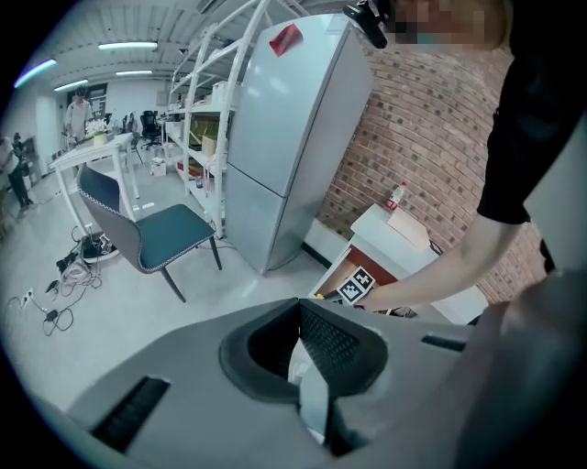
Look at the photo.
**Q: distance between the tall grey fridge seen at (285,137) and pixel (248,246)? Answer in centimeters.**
76.3 centimeters

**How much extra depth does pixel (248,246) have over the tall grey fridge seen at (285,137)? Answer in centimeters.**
48.4 centimeters

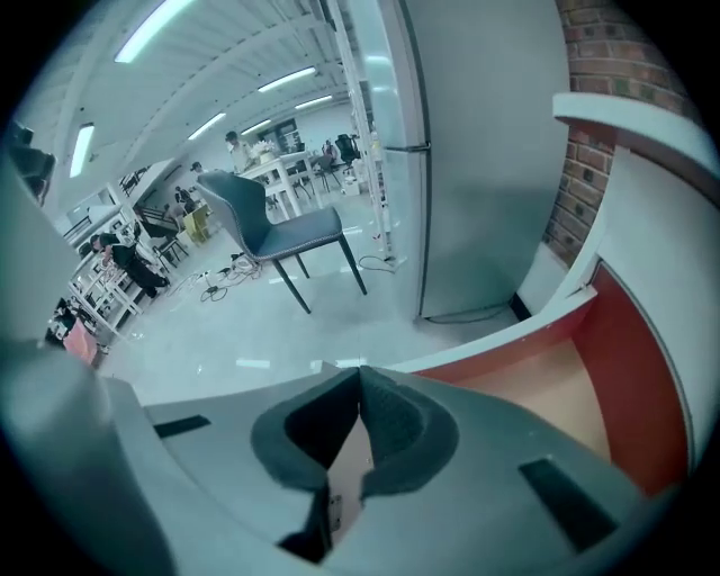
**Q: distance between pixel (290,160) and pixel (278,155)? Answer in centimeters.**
15.9 centimeters

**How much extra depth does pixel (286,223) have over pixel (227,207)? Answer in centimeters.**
41.2 centimeters

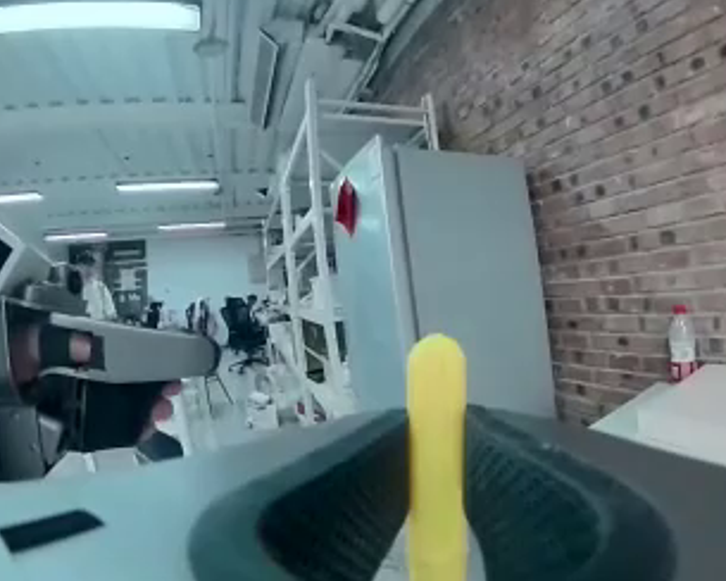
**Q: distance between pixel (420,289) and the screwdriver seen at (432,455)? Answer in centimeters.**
85.1 centimeters

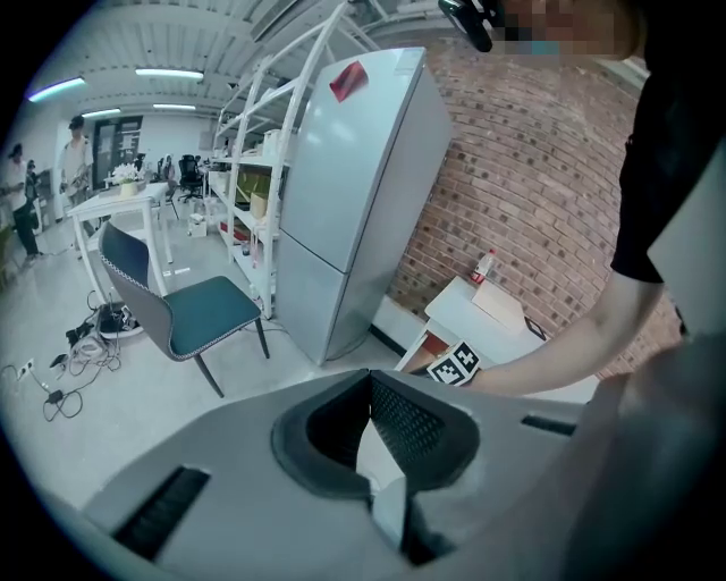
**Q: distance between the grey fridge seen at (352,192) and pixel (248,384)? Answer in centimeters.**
105.7 centimeters

